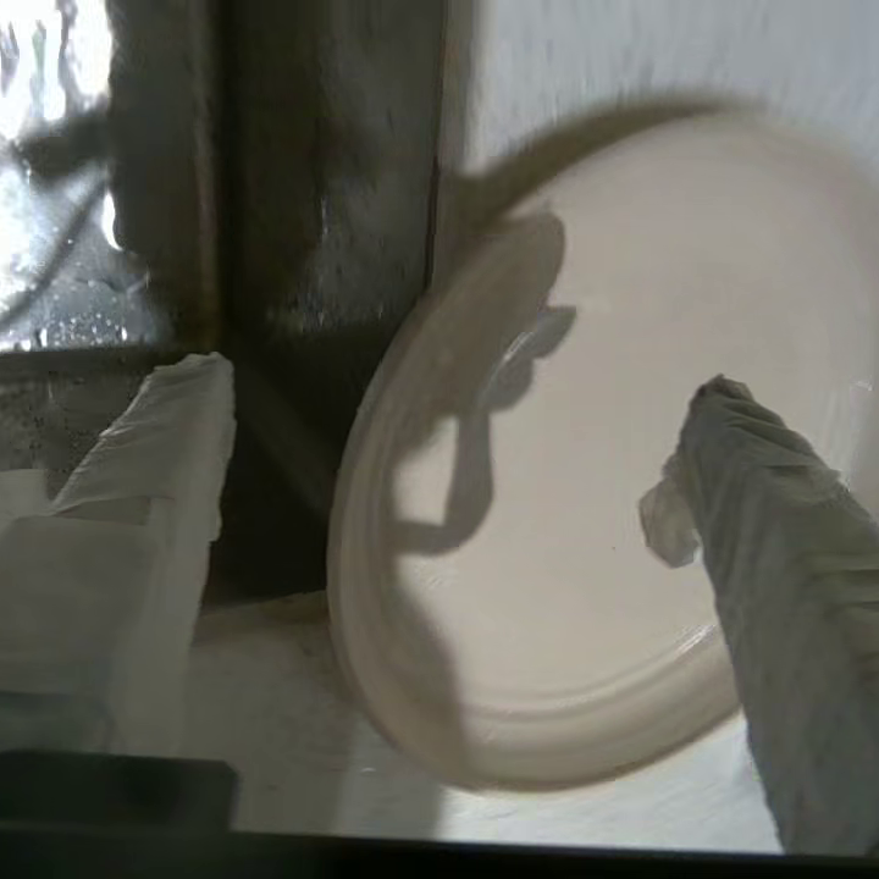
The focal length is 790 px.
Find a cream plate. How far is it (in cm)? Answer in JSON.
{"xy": [613, 514], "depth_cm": 25.0}
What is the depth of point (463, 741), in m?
0.237
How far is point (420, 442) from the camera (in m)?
0.203
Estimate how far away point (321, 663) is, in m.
0.230
